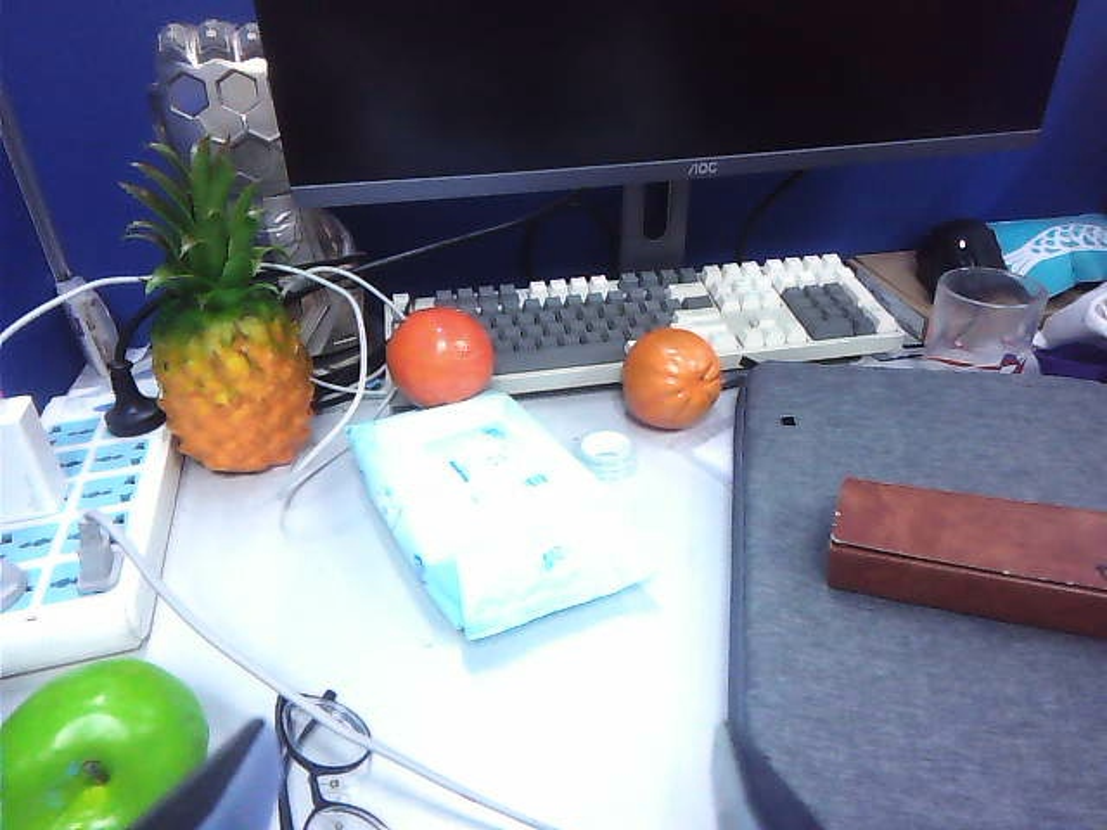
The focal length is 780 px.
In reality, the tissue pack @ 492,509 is 13 cm wide.
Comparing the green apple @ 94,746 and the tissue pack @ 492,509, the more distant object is the tissue pack.
